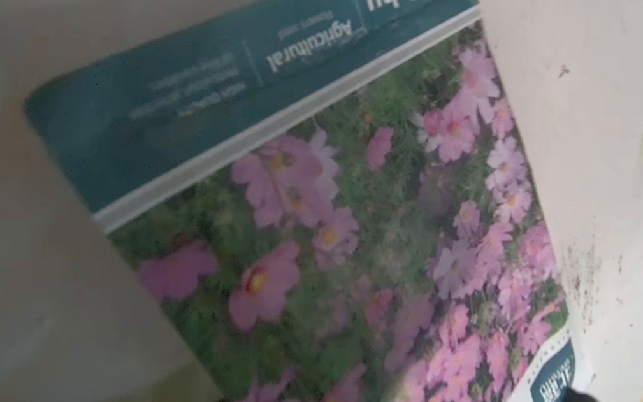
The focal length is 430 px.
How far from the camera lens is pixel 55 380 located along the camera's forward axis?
0.317ft

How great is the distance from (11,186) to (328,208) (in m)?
0.059

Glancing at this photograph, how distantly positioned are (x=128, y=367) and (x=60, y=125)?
47 millimetres

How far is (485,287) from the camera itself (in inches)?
4.94

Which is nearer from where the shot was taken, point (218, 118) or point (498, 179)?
point (218, 118)

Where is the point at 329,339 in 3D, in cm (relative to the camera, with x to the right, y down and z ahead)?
(0.3, 3.0, 10.7)

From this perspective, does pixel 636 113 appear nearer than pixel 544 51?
No

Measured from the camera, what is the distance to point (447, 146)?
0.377 ft

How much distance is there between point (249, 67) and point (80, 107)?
3.1 centimetres

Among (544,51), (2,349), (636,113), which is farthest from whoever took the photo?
(636,113)

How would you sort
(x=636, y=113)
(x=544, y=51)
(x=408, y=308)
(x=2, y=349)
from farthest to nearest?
(x=636, y=113), (x=544, y=51), (x=408, y=308), (x=2, y=349)

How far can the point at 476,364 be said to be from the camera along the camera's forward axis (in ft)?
0.415

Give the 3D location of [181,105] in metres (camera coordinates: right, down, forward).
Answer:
(-0.027, -0.018, 0.090)

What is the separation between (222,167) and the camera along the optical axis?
3.70 inches

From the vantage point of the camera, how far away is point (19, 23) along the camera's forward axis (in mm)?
86

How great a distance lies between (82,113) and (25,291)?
33 mm

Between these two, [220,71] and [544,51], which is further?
[544,51]

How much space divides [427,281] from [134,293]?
0.069m

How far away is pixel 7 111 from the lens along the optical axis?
0.088 m

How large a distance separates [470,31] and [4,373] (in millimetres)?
126

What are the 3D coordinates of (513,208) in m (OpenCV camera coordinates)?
(0.062, 0.003, 0.129)

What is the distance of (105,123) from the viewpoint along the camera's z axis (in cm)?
8.7

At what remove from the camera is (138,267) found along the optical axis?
0.302 feet
